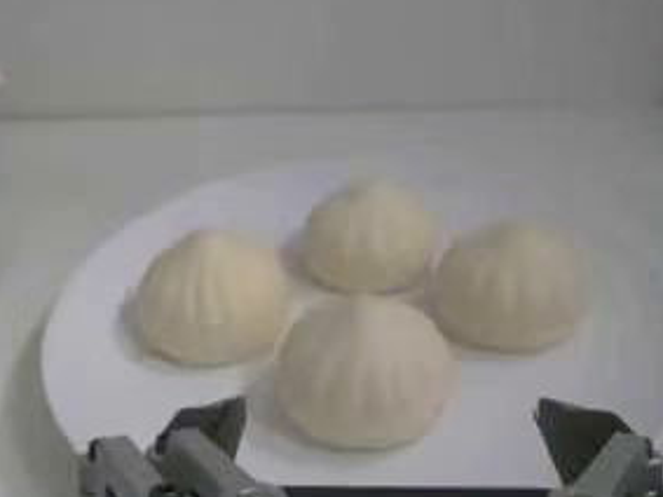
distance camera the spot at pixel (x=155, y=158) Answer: about 61.0 centimeters
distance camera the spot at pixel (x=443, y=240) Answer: about 47.9 centimeters
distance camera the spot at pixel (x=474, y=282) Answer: about 37.3 centimeters
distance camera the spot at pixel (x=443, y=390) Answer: about 32.9 centimeters
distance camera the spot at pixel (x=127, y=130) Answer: about 65.7 centimeters
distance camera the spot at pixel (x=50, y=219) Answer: about 53.1 centimeters
